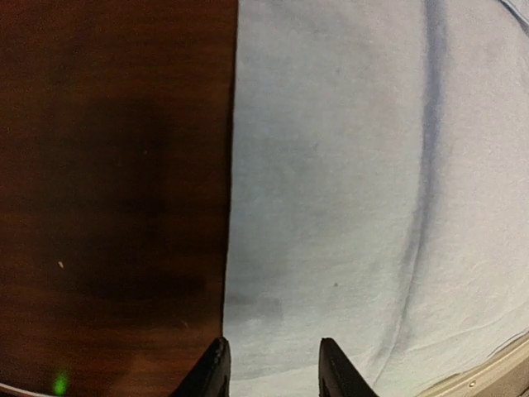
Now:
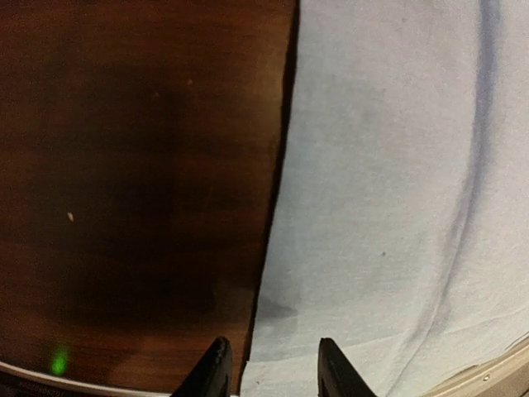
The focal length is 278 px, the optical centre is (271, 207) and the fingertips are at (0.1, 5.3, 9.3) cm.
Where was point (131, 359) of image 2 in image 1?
[123, 379]
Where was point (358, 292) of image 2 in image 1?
[314, 319]
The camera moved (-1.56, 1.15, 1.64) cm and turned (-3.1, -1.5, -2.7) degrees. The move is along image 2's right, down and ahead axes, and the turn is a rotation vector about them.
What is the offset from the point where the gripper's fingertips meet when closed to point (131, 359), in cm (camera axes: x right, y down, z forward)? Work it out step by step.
Match in image 1: (123, 379)
Lens distortion: too large to triangulate
Depth ≈ 10.8 cm
Right of the camera ≈ -6.7 cm
Down from the camera ≈ 7.3 cm
From the fingertips = (right, down, depth) − fingertips = (-6.7, 7.3, 10.8) − (0.1, 5.3, 9.3) = (-6.8, 2.0, 1.5) cm
Between the fingers? no
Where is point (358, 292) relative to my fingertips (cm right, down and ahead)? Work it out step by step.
Match in image 1: (314, 319)
Lens distortion: small
With the camera's turn undone = (314, 319) rotated by (3.1, 1.5, 2.7) degrees = (316, 304)
Disparity in x = 316 − 358 = -42 px
Pixels from centre = 316 − 271 = 45 px
Depth = (focal length × move right − pixels from centre × move ahead) ÷ disparity = (278 × (-1.56) − 45 × 1.64) ÷ (-42) = (-433.68 − 73.8) ÷ (-42) = -507.48 ÷ (-42) = 12.1 cm
Right of the camera ≈ 4.0 cm
Down from the camera ≈ 4.0 cm
From the fingertips = (right, down, depth) − fingertips = (4.0, 4.0, 12.1) − (0.1, 5.3, 9.3) = (3.9, -1.3, 2.8) cm
Between the fingers? no
